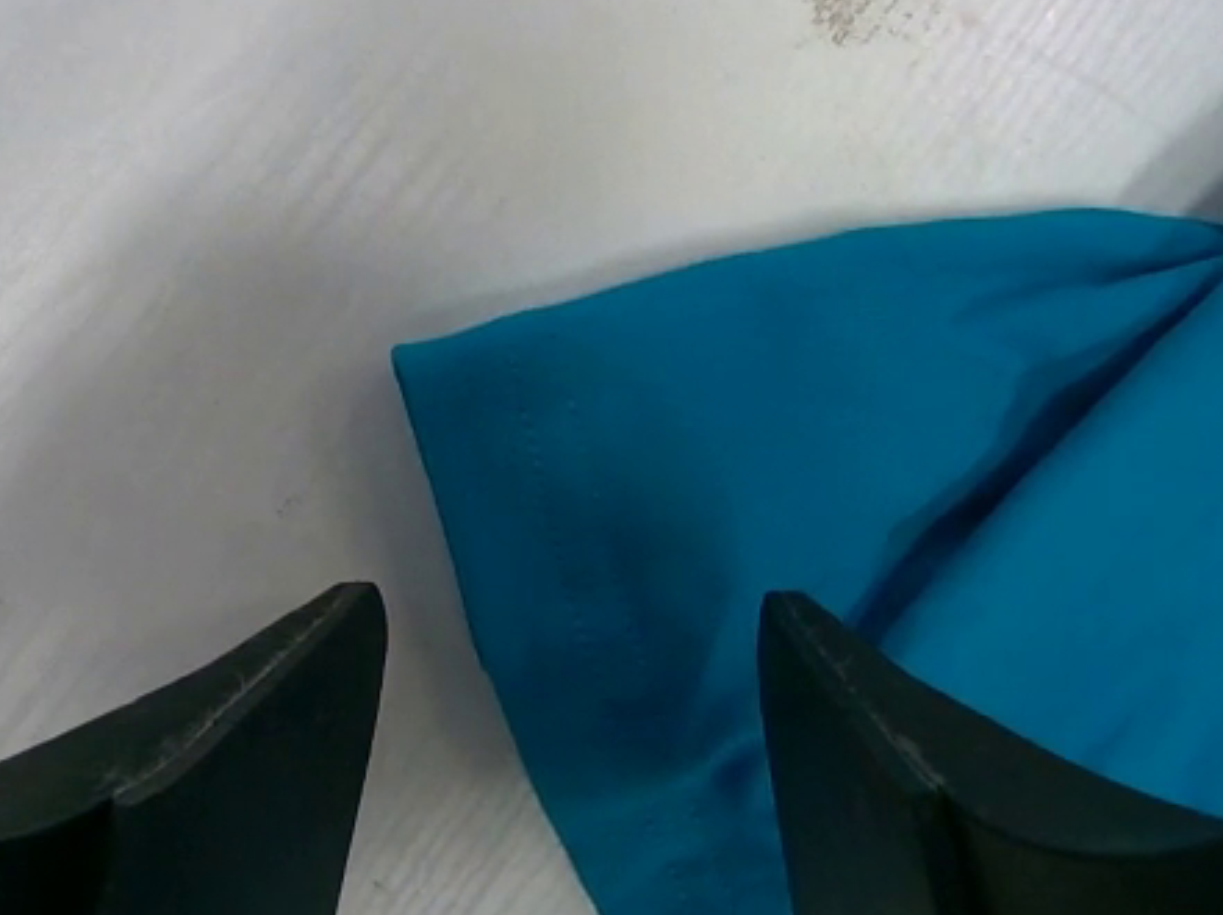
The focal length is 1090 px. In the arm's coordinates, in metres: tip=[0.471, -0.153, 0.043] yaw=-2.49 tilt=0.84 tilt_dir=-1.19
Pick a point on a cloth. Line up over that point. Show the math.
Cloth: pixel (650, 608)
Spot straight below the gripper: (551, 598)
Offset right in the picture ≈ 0.015 m
Offset up in the picture ≈ -0.002 m
Picture right, in the arm's axes = (cos(yaw), sin(yaw)) = (cos(-2.49), sin(-2.49)) = (-0.795, -0.606)
Picture up, in the arm's axes = (-sin(yaw), cos(yaw)) = (0.606, -0.795)
Move = offset right × picture right + offset up × picture up = 0.015 × (-0.795, -0.606) + (-0.002) × (0.606, -0.795) = (-0.013, -0.007) m
New position = tip + move = (0.471, -0.153) + (-0.013, -0.007) = (0.458, -0.160) m
Distance to move = √((-0.013)² + (-0.007)²) = 0.015 m
Lined up to begin with (within 0.02 m)? 0.015 < 0.02, so yes
